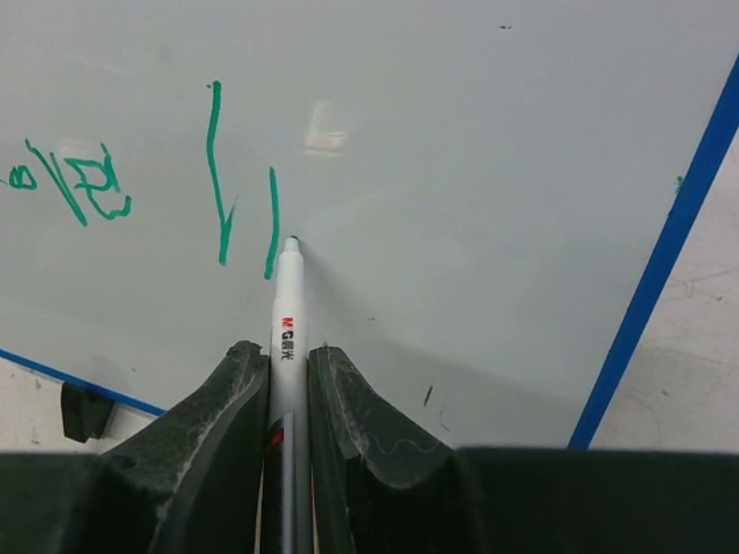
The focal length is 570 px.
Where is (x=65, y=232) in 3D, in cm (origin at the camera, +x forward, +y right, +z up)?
(22.2, -12.5, 1.8)

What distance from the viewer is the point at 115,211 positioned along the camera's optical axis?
207mm

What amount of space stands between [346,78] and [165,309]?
0.126 m

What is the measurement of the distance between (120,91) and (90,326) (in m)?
0.121

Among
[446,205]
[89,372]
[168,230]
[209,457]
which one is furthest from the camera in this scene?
[89,372]

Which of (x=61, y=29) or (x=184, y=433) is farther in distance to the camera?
(x=61, y=29)

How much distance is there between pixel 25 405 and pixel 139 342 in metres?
0.115

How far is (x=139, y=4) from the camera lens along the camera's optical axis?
160mm

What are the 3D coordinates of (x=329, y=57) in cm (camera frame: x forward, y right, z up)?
(15.2, -1.1, 5.8)

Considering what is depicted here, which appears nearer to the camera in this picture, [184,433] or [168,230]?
[184,433]

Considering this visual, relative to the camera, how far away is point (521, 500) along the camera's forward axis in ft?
0.104

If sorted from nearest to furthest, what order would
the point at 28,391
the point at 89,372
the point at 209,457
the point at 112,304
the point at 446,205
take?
the point at 209,457
the point at 446,205
the point at 112,304
the point at 89,372
the point at 28,391

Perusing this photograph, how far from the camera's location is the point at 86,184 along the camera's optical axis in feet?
0.669

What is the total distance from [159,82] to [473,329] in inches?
4.92

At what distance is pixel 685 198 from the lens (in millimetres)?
145

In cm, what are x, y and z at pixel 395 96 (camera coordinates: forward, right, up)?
(15.2, 0.6, 4.7)

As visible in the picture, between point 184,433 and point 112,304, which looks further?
point 112,304

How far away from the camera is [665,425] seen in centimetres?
27.4

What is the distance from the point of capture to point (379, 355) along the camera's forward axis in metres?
0.204

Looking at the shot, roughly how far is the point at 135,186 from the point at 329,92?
85 mm

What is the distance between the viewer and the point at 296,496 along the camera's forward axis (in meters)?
0.105

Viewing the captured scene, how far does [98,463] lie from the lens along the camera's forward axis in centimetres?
3.1
